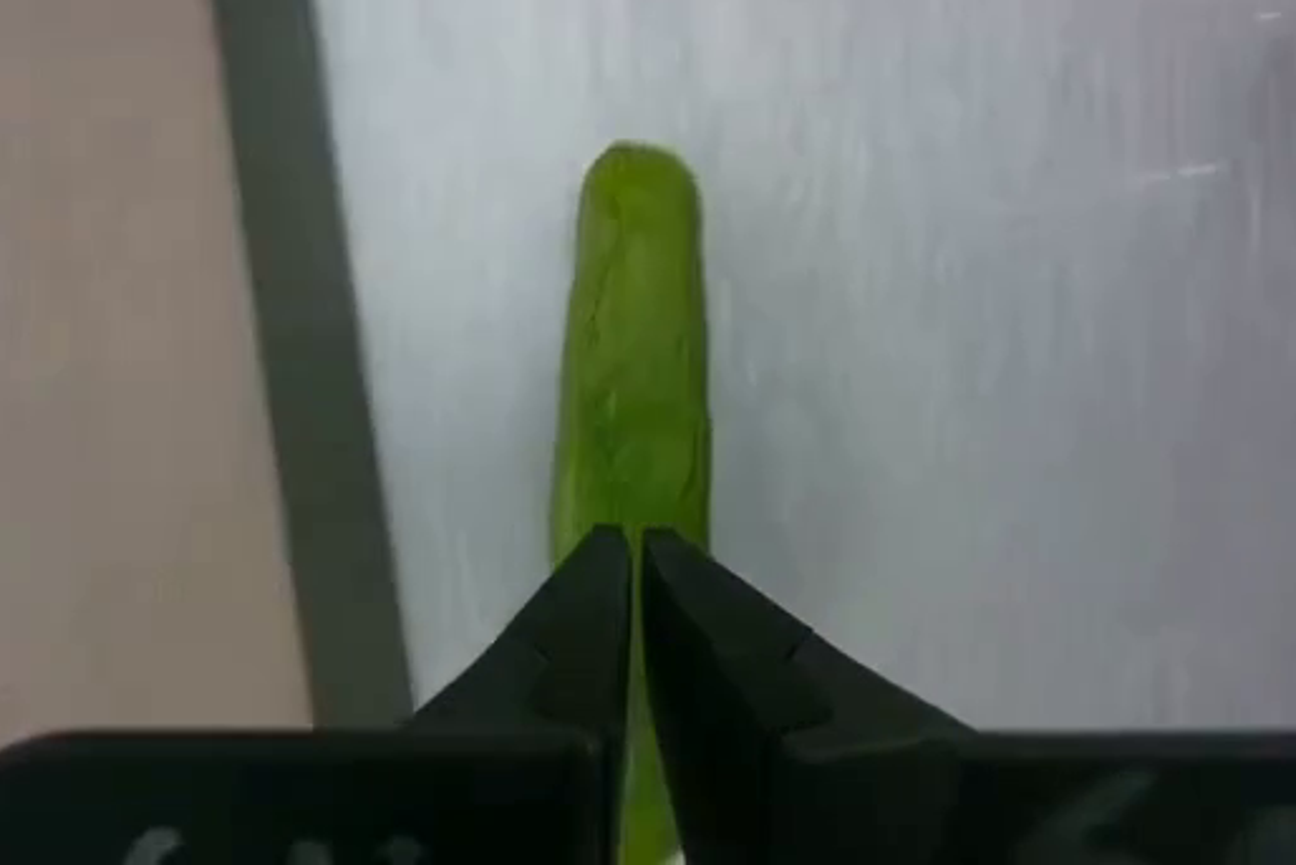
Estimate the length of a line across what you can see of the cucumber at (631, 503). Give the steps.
Actual size ~ 3.3 cm
Endpoints: (553, 501), (706, 506)
Size in pixels = sqrt((706 - 553)**2 + (506 - 501)**2) = 153 px
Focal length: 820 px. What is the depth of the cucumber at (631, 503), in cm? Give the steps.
Distance = focal length * actual size / size in pixels = 820 * 3.3 / 153 = 17.7 cm
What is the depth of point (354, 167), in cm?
20.2
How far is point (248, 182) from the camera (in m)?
0.20
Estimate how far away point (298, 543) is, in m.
0.20
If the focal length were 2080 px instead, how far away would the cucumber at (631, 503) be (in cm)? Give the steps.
Distance = focal length * actual size / size in pixels = 2080 * 3.3 / 153 = 44.9 cm
